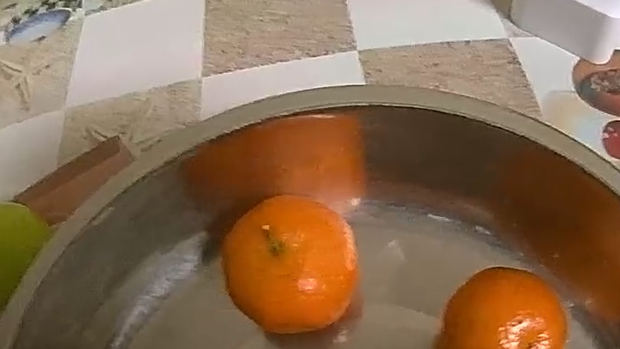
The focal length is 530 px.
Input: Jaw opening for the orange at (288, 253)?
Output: 38 millimetres.
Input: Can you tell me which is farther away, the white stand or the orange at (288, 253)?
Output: The white stand.
